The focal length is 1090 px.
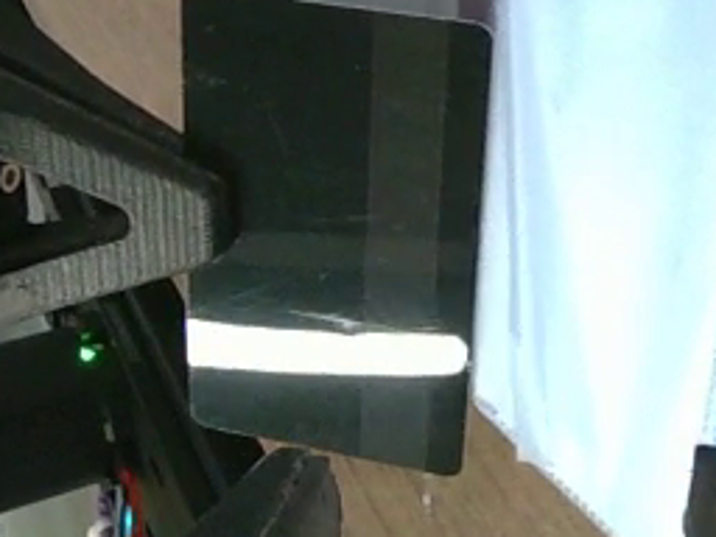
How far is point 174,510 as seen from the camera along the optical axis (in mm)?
402

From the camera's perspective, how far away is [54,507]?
0.682 meters

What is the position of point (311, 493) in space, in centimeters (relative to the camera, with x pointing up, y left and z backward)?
(-1.8, 0.3, -9.4)

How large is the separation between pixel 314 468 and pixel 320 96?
99mm

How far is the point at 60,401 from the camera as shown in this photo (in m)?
0.423

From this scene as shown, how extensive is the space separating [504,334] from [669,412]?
39 mm

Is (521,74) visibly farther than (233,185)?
No

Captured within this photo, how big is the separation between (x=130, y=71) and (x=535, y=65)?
0.827 ft

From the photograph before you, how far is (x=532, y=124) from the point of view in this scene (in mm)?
163

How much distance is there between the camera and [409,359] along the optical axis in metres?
0.196

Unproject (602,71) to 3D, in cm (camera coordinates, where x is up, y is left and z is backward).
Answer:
(2.7, -3.4, -14.6)

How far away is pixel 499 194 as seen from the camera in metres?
0.176

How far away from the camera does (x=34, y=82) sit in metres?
0.200

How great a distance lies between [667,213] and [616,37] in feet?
0.081

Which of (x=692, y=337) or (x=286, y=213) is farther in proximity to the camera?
(x=286, y=213)

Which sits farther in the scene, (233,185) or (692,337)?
(233,185)

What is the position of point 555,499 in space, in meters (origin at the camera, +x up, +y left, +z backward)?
(-0.041, -0.036, -0.201)

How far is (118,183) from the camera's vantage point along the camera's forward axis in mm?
190

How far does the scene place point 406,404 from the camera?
0.653 ft

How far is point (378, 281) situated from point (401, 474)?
7.9cm
